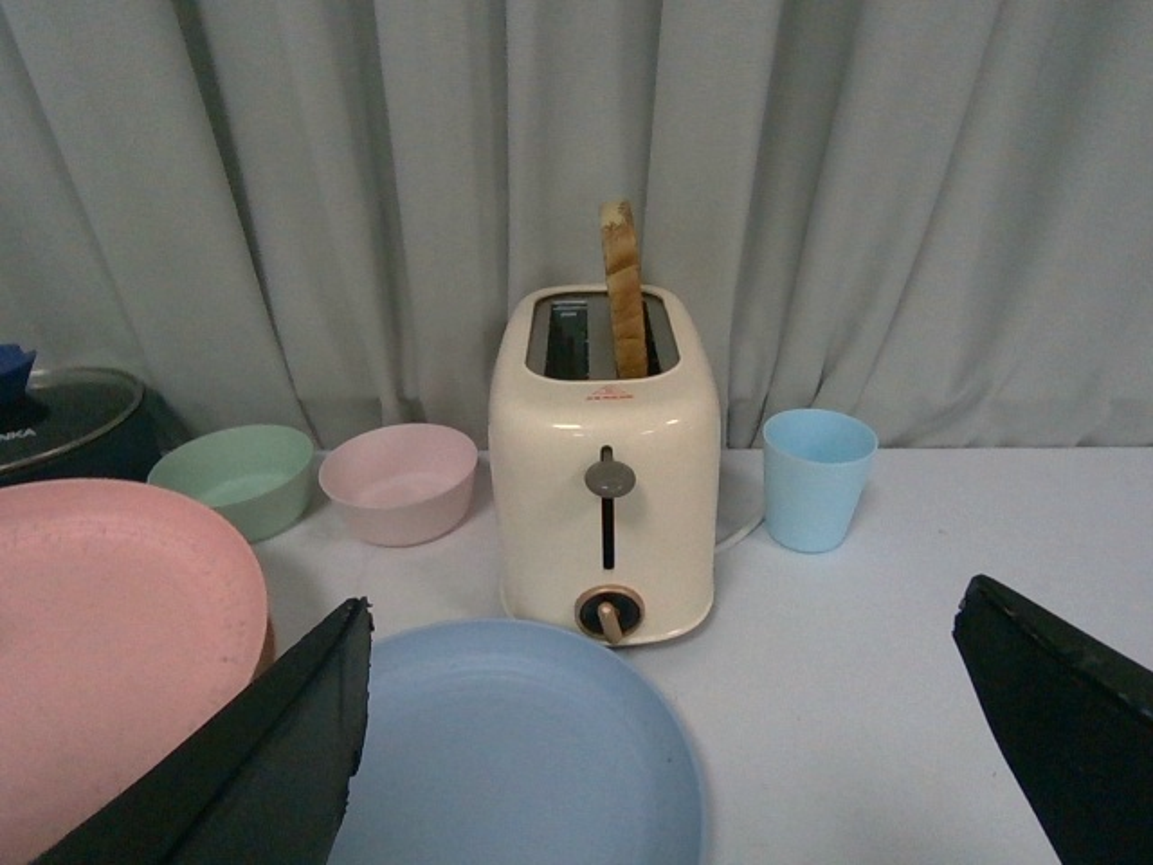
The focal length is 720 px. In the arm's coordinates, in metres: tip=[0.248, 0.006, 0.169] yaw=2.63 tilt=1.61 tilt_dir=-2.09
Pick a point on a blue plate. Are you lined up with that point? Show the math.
Blue plate: pixel (512, 746)
Going straight down, the gripper lands: below the picture
Error right in the picture ~ -0.049 m
Error up in the picture ~ 0.178 m
Picture right, in the arm's axes = (cos(yaw), sin(yaw)) = (cos(2.63), sin(2.63)) = (-0.872, 0.490)
Picture up, in the arm's axes = (-sin(yaw), cos(yaw)) = (-0.490, -0.872)
Move = error right * picture right + error up * picture up = -0.049 * (-0.872, 0.490) + 0.178 * (-0.490, -0.872) = (-0.044, -0.179) m
Target = tip + move = (0.248, 0.006) + (-0.044, -0.179) = (0.204, -0.173) m
Distance to move = sqrt((-0.044)**2 + (-0.179)**2) = 0.184 m
Lined up (within 0.02 m)? 0.184 >= 0.02, so no
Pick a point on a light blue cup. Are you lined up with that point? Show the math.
Light blue cup: pixel (817, 476)
Going straight down, the gripper lands: below the picture
Error right in the picture ~ 0.143 m
Error up in the picture ~ 0.327 m
Picture right, in the arm's axes = (cos(yaw), sin(yaw)) = (cos(2.63), sin(2.63)) = (-0.872, 0.490)
Picture up, in the arm's axes = (-sin(yaw), cos(yaw)) = (-0.490, -0.872)
Move = error right * picture right + error up * picture up = 0.143 * (-0.872, 0.490) + 0.327 * (-0.490, -0.872) = (-0.285, -0.215) m
Target = tip + move = (0.248, 0.006) + (-0.285, -0.215) = (-0.037, -0.209) m
Distance to move = sqrt((-0.285)**2 + (-0.215)**2) = 0.357 m
Lined up (within 0.02 m)? 0.357 >= 0.02, so no
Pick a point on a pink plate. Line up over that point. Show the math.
Pink plate: pixel (107, 651)
Going straight down, the gripper lands: below the picture
Error right in the picture ~ -0.274 m
Error up in the picture ~ 0.215 m
Picture right, in the arm's axes = (cos(yaw), sin(yaw)) = (cos(2.63), sin(2.63)) = (-0.872, 0.490)
Picture up, in the arm's axes = (-sin(yaw), cos(yaw)) = (-0.490, -0.872)
Move = error right * picture right + error up * picture up = -0.274 * (-0.872, 0.490) + 0.215 * (-0.490, -0.872) = (0.134, -0.322) m
Target = tip + move = (0.248, 0.006) + (0.134, -0.322) = (0.382, -0.316) m
Distance to move = sqrt(0.134**2 + (-0.322)**2) = 0.349 m
Lined up before moving (within 0.02 m)? 0.349 >= 0.02, so no
